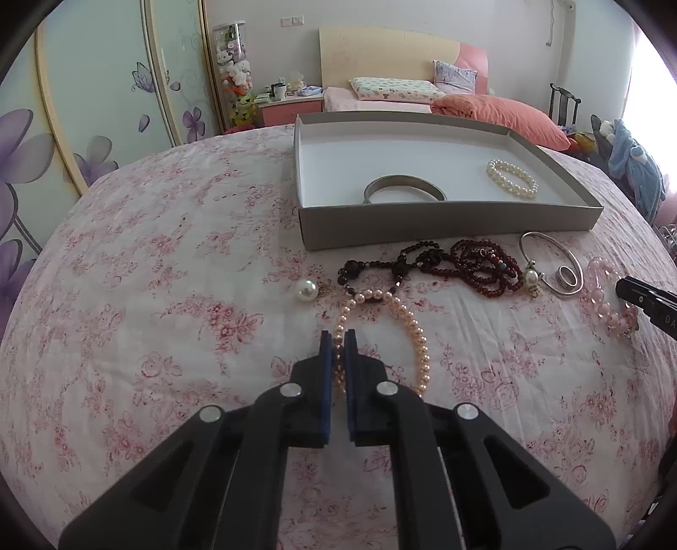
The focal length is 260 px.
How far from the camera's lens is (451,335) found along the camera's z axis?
13.0 centimetres

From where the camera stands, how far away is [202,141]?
338mm

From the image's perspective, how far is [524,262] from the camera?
0.162 m

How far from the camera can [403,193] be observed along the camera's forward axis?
0.209m

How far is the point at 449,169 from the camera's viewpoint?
244 mm

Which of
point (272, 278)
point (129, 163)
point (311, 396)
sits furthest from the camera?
point (129, 163)

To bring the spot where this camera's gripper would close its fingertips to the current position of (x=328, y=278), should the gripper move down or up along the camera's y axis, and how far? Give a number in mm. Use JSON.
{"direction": "up", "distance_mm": 33}

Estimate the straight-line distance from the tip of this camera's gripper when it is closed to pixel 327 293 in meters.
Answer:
0.031

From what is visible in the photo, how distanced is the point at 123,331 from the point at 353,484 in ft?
0.550

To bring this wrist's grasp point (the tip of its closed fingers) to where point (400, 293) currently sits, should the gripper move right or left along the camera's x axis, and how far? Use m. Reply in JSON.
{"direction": "right", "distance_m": 0.037}

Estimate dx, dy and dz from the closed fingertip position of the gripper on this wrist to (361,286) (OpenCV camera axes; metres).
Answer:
(0.014, -0.029, 0.021)

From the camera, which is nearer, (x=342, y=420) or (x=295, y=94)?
(x=342, y=420)

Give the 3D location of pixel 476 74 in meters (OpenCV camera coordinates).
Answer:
(1.214, -1.763, 1.511)

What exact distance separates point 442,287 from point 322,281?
7.4 centimetres

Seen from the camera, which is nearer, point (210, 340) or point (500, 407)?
point (500, 407)

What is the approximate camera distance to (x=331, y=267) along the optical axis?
162mm

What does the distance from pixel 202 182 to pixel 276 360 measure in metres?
0.220

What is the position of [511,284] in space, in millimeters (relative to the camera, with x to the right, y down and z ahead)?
(114, 6, 144)

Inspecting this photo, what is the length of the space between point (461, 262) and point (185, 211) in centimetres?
23.5

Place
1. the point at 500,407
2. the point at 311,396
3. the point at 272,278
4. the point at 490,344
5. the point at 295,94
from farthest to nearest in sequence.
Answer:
1. the point at 295,94
2. the point at 272,278
3. the point at 490,344
4. the point at 500,407
5. the point at 311,396

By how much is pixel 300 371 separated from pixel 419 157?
258 millimetres

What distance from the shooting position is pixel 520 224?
0.171m

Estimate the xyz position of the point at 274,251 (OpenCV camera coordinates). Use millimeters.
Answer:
(-43, -17, 172)

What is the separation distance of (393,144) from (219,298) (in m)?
0.257

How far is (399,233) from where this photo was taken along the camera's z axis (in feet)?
0.543

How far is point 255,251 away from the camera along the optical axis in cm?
17.2
